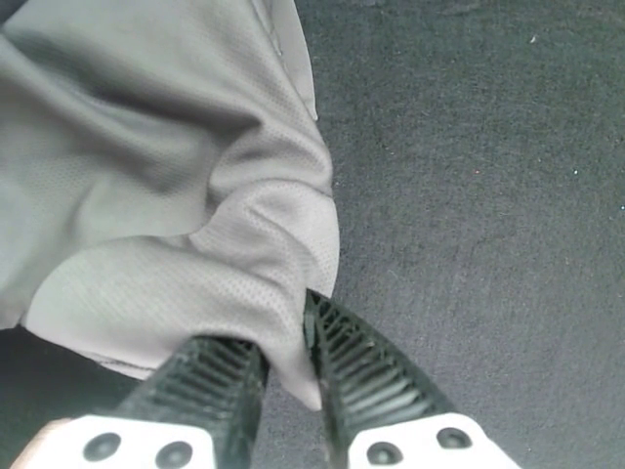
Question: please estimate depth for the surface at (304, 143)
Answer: Approx. 15cm.

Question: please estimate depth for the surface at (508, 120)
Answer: Approx. 20cm.

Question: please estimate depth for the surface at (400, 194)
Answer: Approx. 21cm.

